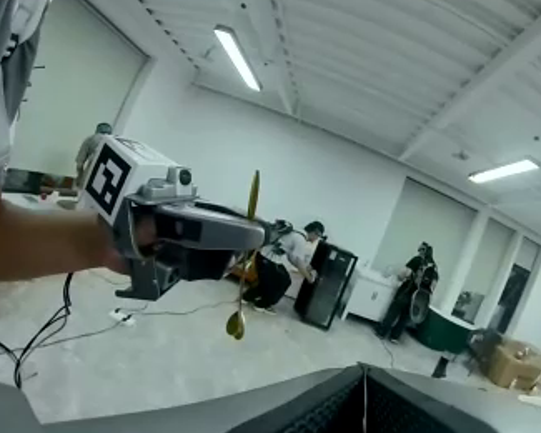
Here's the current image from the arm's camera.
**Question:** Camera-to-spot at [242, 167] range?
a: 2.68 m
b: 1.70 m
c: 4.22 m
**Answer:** c

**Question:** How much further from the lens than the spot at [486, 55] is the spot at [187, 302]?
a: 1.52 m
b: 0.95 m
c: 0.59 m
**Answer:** a

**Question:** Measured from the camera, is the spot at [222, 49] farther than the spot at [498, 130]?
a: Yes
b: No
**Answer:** a

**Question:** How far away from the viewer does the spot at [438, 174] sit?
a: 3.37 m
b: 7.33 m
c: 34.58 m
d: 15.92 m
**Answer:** a

